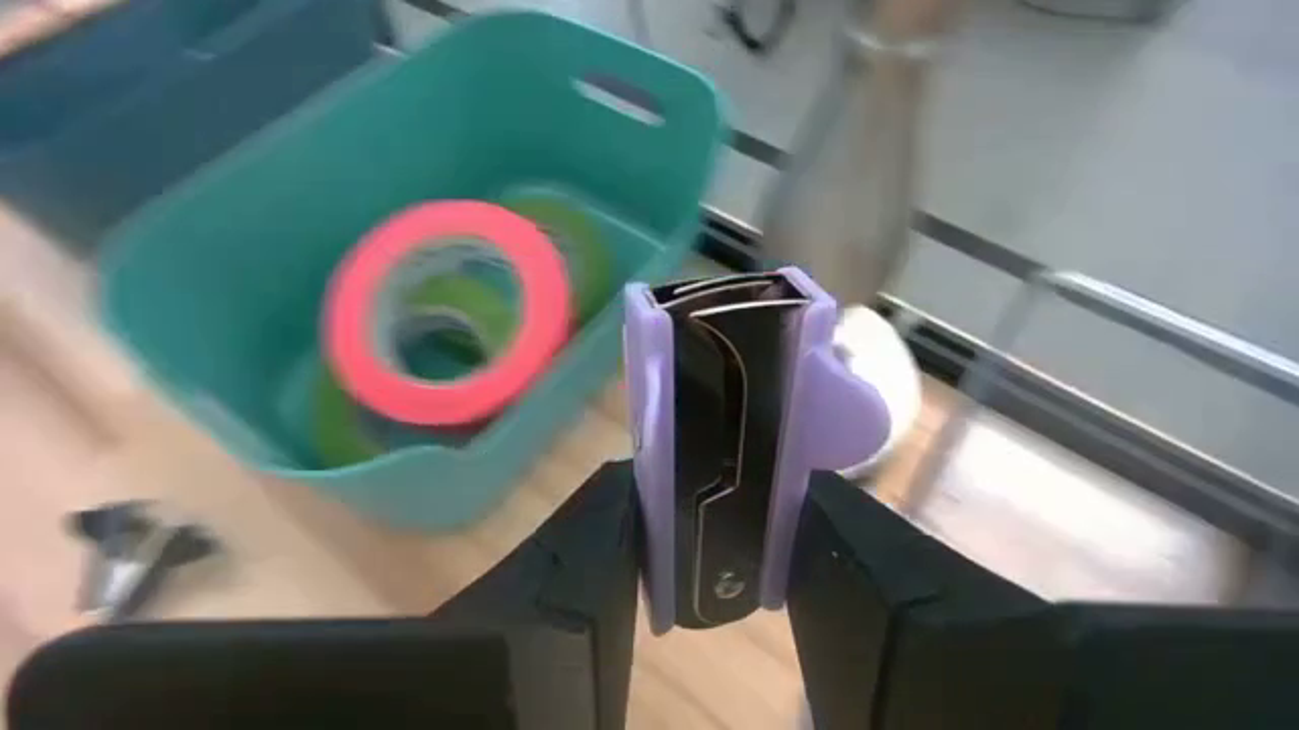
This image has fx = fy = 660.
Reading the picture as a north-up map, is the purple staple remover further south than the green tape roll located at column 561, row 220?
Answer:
yes
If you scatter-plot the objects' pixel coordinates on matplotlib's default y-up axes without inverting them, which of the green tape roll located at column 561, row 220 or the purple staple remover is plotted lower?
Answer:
the green tape roll
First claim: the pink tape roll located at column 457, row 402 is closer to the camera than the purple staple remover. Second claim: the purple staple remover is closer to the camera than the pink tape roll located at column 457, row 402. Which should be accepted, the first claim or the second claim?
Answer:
the second claim
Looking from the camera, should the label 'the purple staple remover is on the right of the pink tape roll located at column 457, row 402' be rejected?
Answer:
no
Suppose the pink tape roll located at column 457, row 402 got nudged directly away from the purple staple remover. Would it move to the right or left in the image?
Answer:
left
